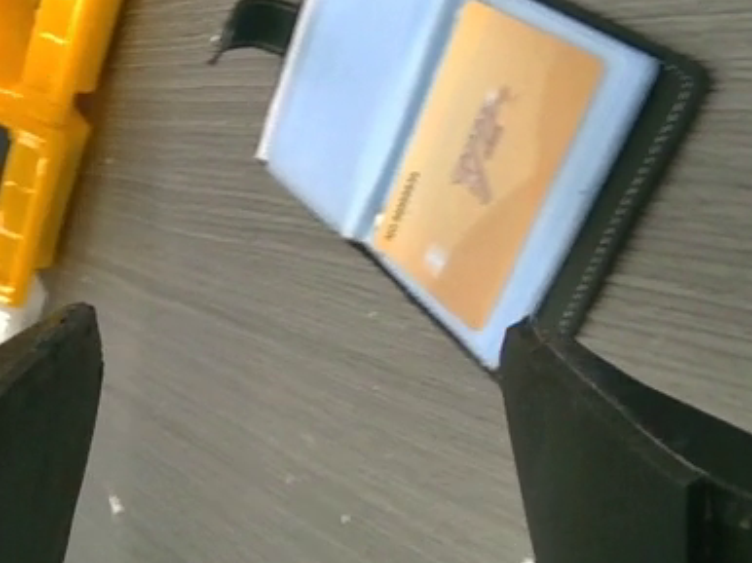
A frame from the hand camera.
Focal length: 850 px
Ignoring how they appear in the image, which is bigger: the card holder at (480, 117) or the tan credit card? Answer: card holder
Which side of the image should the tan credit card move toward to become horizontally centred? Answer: left
